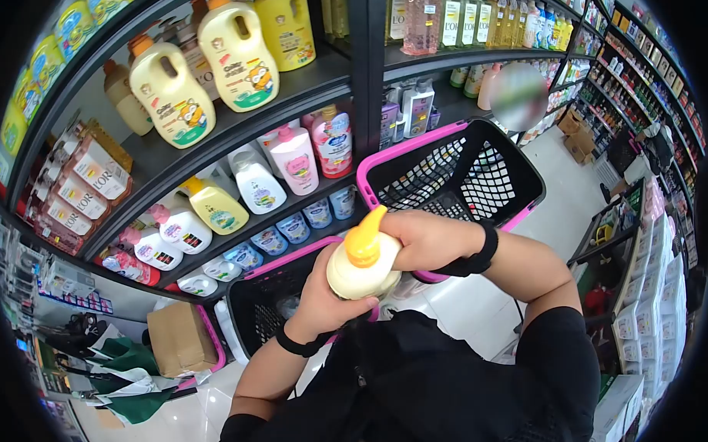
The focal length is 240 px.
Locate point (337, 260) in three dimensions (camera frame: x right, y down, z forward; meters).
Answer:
(-0.018, 0.045, 0.266)

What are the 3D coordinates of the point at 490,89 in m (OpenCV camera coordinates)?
(0.546, -0.519, 0.721)

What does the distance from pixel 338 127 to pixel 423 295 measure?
3.592ft

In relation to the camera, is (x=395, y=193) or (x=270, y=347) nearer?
(x=270, y=347)

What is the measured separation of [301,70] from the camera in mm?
436

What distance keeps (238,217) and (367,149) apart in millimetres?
413

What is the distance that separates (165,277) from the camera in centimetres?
60.4

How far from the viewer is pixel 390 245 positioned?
0.882 ft

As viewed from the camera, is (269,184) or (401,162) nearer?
(269,184)

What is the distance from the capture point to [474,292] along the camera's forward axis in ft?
4.369

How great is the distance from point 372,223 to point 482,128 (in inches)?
28.84

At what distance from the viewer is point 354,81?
0.425 meters

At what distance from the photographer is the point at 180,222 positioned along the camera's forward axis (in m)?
0.501

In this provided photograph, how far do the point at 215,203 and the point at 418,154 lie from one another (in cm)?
61.4

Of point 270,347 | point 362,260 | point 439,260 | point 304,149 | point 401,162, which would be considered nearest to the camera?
point 362,260

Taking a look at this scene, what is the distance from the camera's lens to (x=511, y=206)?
2.494 ft

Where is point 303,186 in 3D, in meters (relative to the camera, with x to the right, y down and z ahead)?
(-0.139, -0.095, 0.645)

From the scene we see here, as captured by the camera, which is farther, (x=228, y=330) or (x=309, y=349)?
(x=228, y=330)

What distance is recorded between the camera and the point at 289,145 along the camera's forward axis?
51.3cm

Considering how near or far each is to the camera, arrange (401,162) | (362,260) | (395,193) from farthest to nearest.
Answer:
1. (395,193)
2. (401,162)
3. (362,260)

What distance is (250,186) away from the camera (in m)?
0.548

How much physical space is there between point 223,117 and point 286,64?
6.90 inches

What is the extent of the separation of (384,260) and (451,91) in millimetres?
1025
